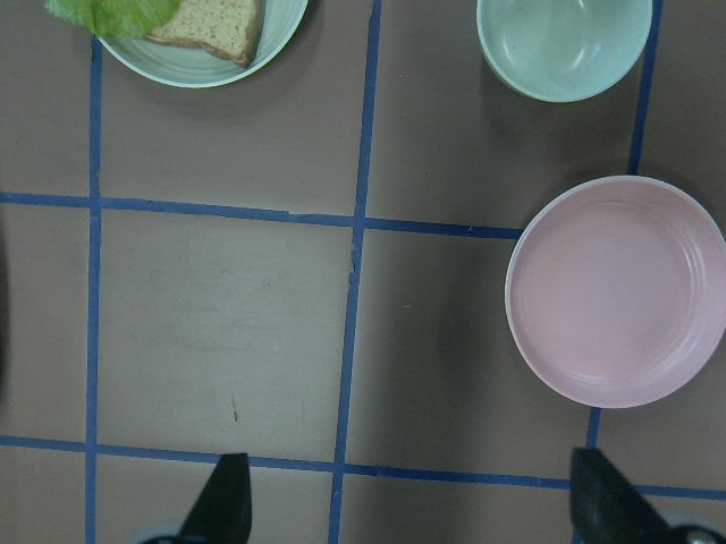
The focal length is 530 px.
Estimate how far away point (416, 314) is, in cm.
49.6
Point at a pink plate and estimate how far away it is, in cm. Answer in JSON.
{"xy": [616, 288], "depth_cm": 48.7}
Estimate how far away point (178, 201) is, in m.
0.48
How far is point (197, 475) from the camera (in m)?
0.52
